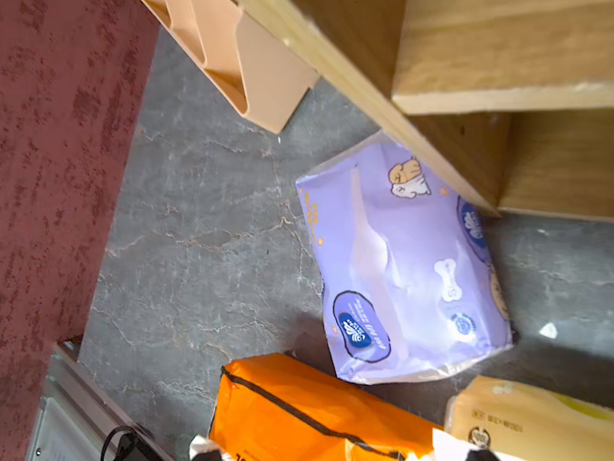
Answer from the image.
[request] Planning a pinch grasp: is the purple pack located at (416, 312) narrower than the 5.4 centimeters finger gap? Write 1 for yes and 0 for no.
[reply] 0
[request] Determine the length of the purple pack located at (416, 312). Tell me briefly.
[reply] Judging from the image, the purple pack located at (416, 312) is about 14.3 centimeters long.
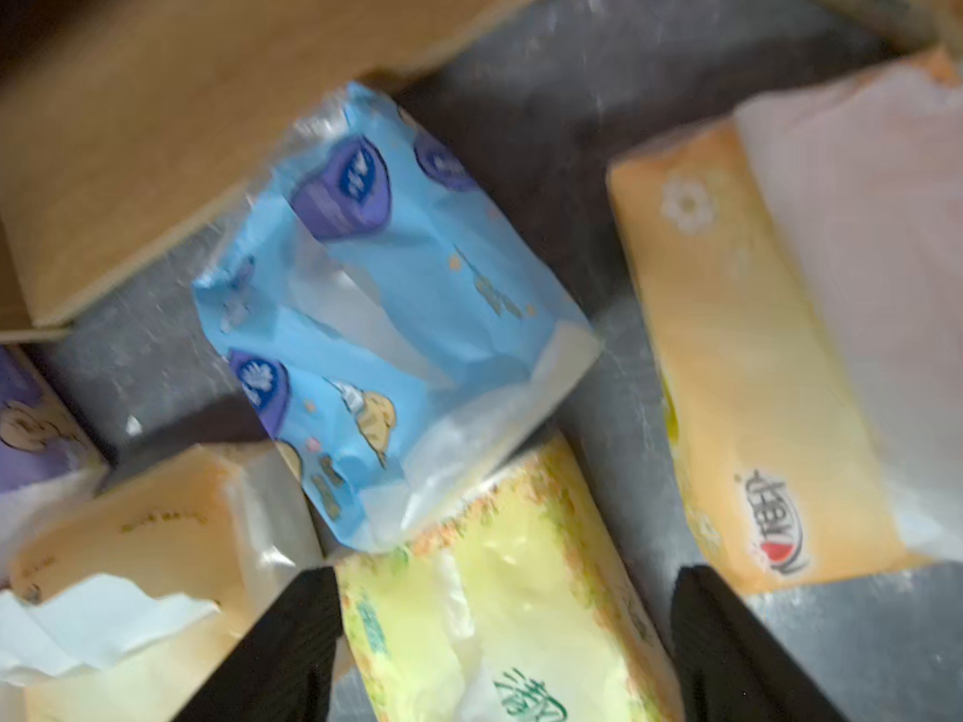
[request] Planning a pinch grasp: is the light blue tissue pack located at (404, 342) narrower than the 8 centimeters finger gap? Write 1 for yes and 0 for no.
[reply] 0
